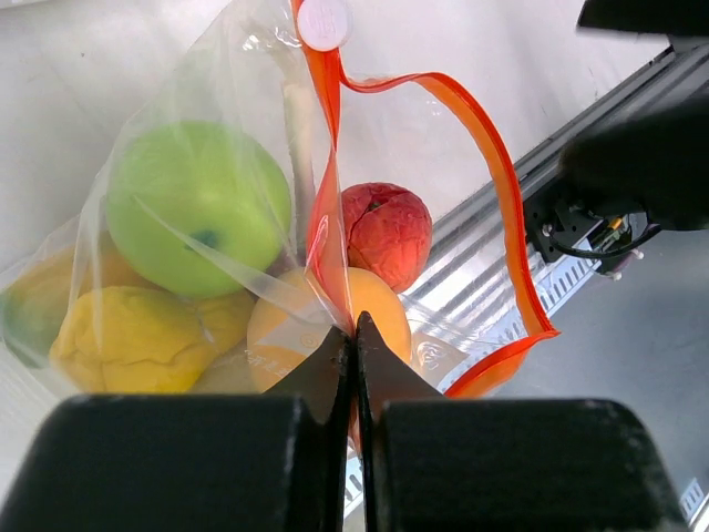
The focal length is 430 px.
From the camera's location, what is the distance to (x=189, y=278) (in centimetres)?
21.8

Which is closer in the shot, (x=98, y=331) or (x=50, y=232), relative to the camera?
(x=98, y=331)

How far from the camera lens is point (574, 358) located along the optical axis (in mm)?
473

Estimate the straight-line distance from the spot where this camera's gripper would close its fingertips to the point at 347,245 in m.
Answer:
0.075

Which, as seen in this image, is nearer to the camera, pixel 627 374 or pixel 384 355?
pixel 384 355

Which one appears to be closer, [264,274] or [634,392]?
[264,274]

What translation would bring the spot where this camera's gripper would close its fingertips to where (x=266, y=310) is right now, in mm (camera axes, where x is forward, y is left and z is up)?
(55, 42, -2)

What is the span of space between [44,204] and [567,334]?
48.2 centimetres

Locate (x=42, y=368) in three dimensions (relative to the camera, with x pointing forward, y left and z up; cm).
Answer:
(26.7, 19.7, -6.2)

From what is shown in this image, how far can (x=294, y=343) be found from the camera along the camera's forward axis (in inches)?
7.48

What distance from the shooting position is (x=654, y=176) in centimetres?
11.7

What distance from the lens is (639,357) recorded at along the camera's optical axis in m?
0.521

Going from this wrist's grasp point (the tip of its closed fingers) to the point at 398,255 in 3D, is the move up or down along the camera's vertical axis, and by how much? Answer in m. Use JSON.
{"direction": "up", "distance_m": 0.025}

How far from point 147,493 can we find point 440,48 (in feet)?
1.426

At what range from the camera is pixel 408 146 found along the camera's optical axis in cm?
38.2

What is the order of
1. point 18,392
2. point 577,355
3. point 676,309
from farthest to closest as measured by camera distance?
point 676,309 → point 577,355 → point 18,392

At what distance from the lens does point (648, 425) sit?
530mm

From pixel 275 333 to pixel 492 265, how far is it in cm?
28.6

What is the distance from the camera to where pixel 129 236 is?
0.211 meters

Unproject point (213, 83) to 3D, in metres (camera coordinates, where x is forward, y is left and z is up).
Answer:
(0.311, 0.105, 0.134)

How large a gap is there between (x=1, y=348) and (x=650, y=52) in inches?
27.96

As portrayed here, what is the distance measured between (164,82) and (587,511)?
13.41 inches

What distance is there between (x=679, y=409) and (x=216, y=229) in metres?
0.630

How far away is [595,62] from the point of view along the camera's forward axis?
484mm

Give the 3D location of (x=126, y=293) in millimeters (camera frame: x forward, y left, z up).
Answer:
(218, 117, -12)

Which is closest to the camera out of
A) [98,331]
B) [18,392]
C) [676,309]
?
[98,331]

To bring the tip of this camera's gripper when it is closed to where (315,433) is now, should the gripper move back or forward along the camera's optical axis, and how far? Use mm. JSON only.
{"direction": "back", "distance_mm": 106}
